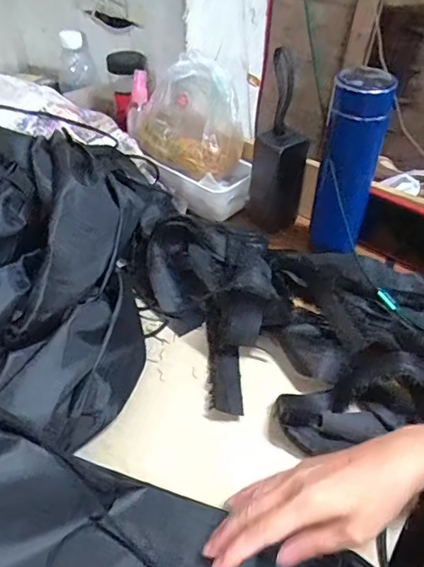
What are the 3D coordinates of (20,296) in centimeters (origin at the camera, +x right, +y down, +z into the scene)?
(-15.7, 1.0, 41.6)

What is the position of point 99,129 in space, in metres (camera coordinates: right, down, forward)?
(-0.148, -0.203, 0.664)

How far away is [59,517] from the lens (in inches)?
15.49

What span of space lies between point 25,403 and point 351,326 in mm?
315

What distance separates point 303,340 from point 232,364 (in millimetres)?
77

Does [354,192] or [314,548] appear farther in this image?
[354,192]

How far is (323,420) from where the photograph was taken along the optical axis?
470 mm

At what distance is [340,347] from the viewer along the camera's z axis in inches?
19.39

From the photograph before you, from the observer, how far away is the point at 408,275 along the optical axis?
1.965ft

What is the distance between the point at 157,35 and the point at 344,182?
32.1 cm

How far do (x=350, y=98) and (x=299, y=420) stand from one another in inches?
12.49

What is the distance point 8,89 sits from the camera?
0.639 meters

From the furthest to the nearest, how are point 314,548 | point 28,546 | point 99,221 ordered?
point 99,221 → point 28,546 → point 314,548

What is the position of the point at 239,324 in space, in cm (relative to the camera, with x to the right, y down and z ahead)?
(2.8, 4.3, 52.2)

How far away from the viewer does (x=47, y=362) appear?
1.397 feet

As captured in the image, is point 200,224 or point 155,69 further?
point 155,69

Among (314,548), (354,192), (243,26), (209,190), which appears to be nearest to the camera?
(314,548)

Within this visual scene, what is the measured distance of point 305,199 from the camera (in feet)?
2.239

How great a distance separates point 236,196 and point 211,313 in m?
0.174

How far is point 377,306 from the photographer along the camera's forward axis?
0.568 metres

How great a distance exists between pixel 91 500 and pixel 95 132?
1.477 feet

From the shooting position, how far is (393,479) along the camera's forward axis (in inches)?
13.65

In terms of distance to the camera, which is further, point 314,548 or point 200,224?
point 200,224
